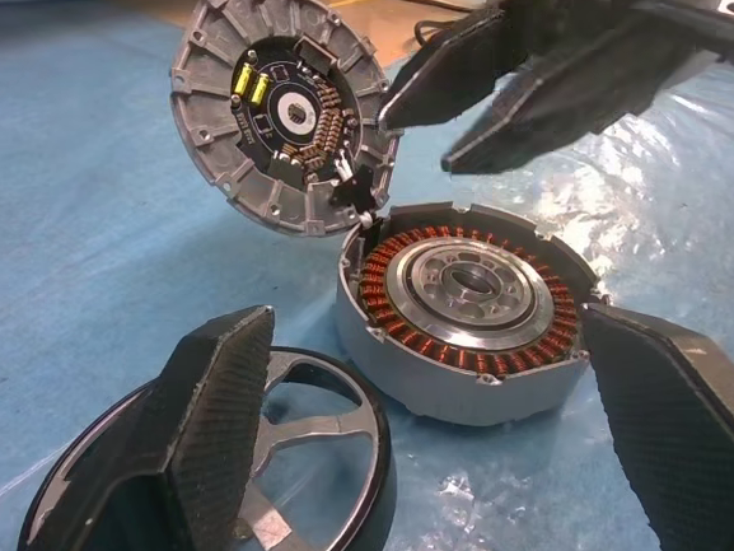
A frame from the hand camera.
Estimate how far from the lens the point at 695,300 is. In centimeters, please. 23 centimeters.
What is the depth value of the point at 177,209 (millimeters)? 244 millimeters.
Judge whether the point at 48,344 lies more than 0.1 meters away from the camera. Yep.
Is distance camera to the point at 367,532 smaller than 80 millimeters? Nope.
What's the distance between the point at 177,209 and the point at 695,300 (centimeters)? 25 centimeters.
